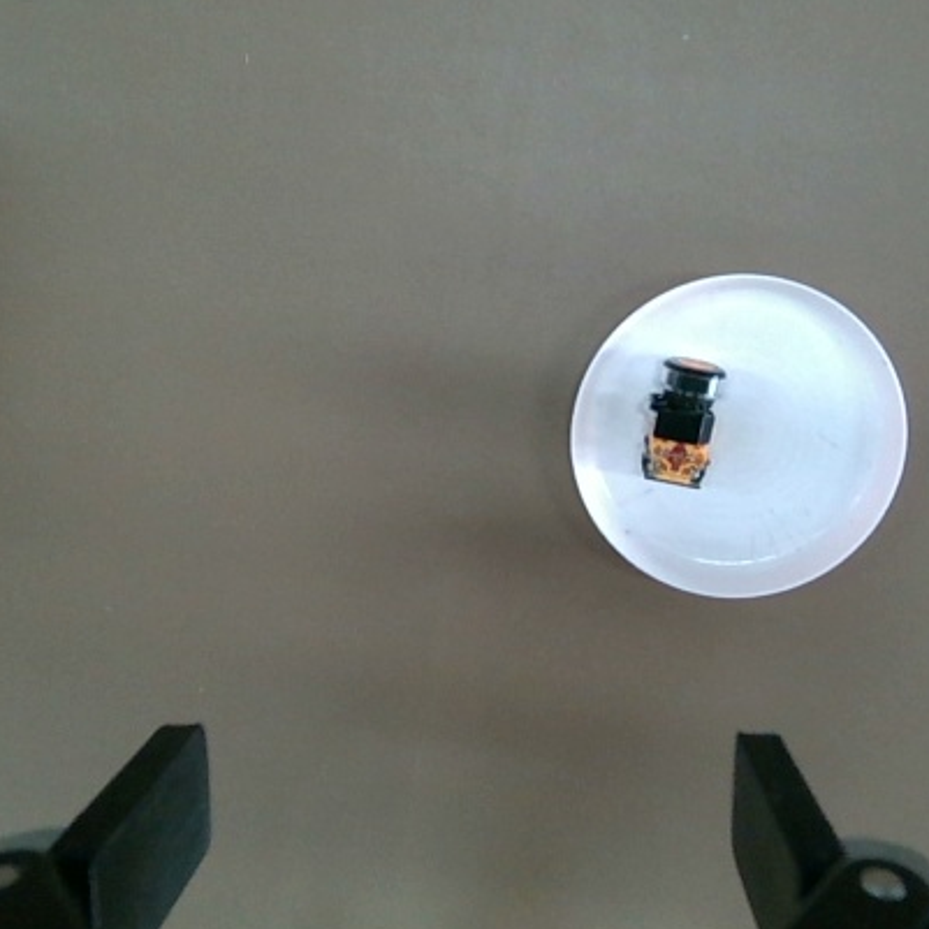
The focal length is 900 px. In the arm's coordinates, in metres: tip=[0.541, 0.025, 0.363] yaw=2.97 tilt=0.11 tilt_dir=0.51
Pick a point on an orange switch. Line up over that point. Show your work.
Orange switch: at (684, 425)
Going straight down, the gripper lands at: (569, 412)
Error right in the picture ≈ 0.064 m
Error up in the picture ≈ -0.001 m
Picture right, in the arm's axes = (cos(yaw), sin(yaw)) = (cos(2.97), sin(2.97)) = (-0.985, 0.171)
Picture up, in the arm's axes = (-sin(yaw), cos(yaw)) = (-0.171, -0.985)
Move = error right * picture right + error up * picture up = 0.064 * (-0.985, 0.171) + (-0.001) * (-0.171, -0.985) = (-0.063, 0.012) m
Target = tip + move = (0.541, 0.025) + (-0.063, 0.012) = (0.478, 0.037) m
Distance to move = sqrt((-0.063)^2 + 0.012^2) = 0.064 m
Already lined up (within 0.02 m)? 0.064 >= 0.02, so no
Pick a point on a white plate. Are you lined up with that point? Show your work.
White plate: at (821, 527)
Going straight down, the gripper lands at: (569, 412)
Error right in the picture ≈ 0.145 m
Error up in the picture ≈ -0.065 m
Picture right, in the arm's axes = (cos(yaw), sin(yaw)) = (cos(2.97), sin(2.97)) = (-0.985, 0.171)
Picture up, in the arm's axes = (-sin(yaw), cos(yaw)) = (-0.171, -0.985)
Move = error right * picture right + error up * picture up = 0.145 * (-0.985, 0.171) + (-0.065) * (-0.171, -0.985) = (-0.132, 0.089) m
Target = tip + move = (0.541, 0.025) + (-0.132, 0.089) = (0.409, 0.114) m
Distance to move = sqrt((-0.132)^2 + 0.089^2) = 0.159 m
Lined up (within 0.02 m)? 0.159 >= 0.02, so no
